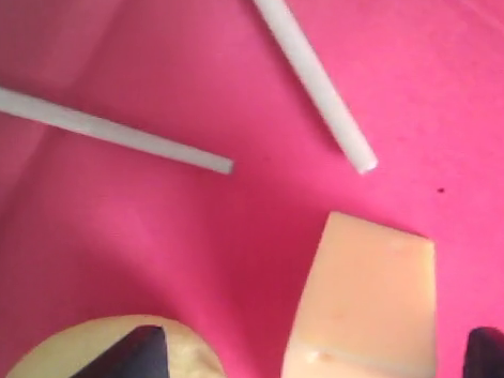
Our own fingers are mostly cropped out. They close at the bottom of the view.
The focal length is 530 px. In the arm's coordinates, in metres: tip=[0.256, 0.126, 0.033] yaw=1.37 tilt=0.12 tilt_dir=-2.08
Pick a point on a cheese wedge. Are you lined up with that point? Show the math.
Cheese wedge: pixel (364, 318)
Spot straight below the gripper: (320, 363)
Gap right in the image ≈ 0.009 m
Gap up in the image ≈ 0.008 m
Image right, in the arm's axes = (cos(yaw), sin(yaw)) = (cos(1.37), sin(1.37)) = (0.199, 0.980)
Image up, in the arm's axes = (-sin(yaw), cos(yaw)) = (-0.980, 0.199)
Move = gap right × image right + gap up × image up = 0.009 × (0.199, 0.980) + 0.008 × (-0.980, 0.199) = (-0.006, 0.010) m
Goal = tip + move = (0.256, 0.126) + (-0.006, 0.010) = (0.250, 0.136) m
Distance to move = √((-0.006)² + 0.010²) = 0.012 m
Lined up (within 0.02 m)? 0.012 < 0.02, so yes
